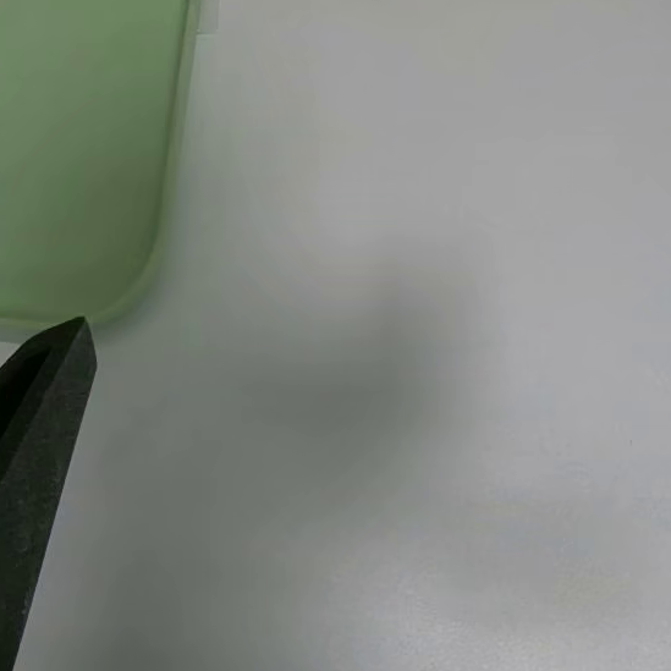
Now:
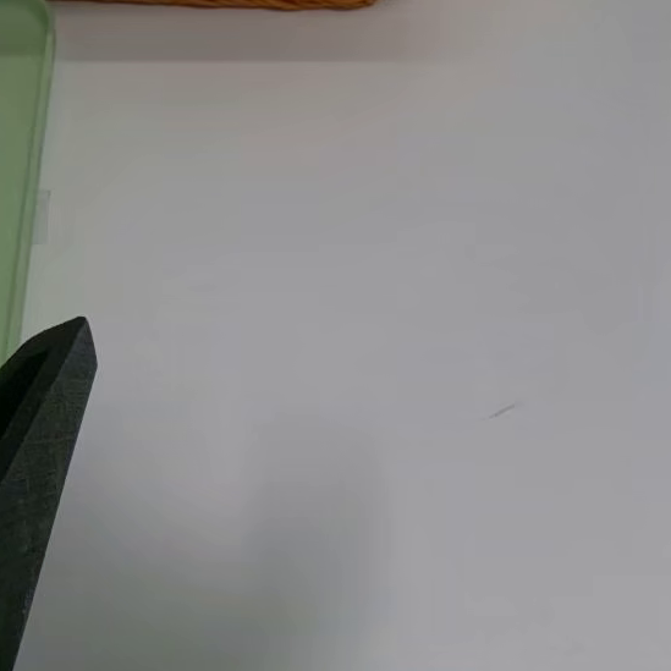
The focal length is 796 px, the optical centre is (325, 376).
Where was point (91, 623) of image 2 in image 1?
[242, 532]
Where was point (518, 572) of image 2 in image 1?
out of view
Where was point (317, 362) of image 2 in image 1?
[544, 247]
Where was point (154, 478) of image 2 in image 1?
[327, 371]
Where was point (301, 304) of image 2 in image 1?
[535, 163]
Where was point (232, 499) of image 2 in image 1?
[417, 411]
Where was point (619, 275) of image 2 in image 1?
out of view
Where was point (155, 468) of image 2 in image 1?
[330, 359]
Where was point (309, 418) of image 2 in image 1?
[524, 322]
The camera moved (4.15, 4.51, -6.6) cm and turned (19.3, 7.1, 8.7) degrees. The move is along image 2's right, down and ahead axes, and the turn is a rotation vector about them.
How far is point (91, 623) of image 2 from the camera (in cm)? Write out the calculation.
Same point in image 1: (242, 532)
Lens distortion: small
Corrected for the turn = (242, 532) rotated by (-19.3, -7.1, -8.7) degrees = (172, 871)
Shift in y = 871 - 623 = 248 px
Pixels from centre = 871 - 376 = 495 px
Depth = (focal length × move down - pixels from centre × move ahead) / shift = (796 × 4.51 - 495 × (-6.6)) / 248 = (3589.96 - (-3267)) / 248 = 6856.96 / 248 = 27.6 cm
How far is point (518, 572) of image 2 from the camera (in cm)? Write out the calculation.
Same point in image 1: out of view, so can't triangulate
Estimated depth ≈ 29.7 cm
